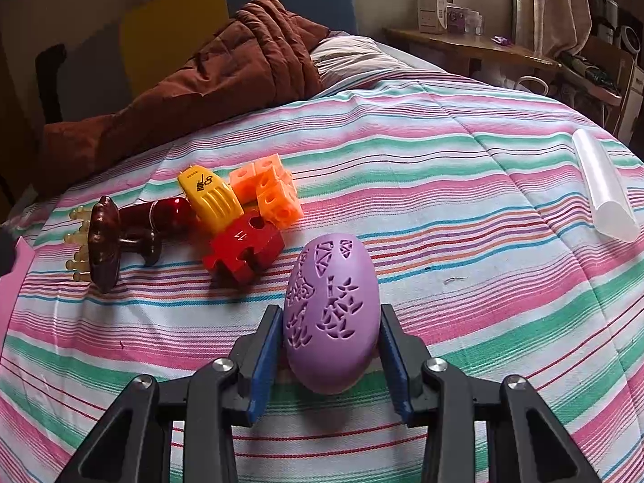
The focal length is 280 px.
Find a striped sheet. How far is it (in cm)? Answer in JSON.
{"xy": [456, 180], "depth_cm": 18.8}
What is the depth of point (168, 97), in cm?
27.3
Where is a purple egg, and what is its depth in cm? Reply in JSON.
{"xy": [330, 323], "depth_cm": 9.7}
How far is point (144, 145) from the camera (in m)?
0.289
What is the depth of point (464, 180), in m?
0.188
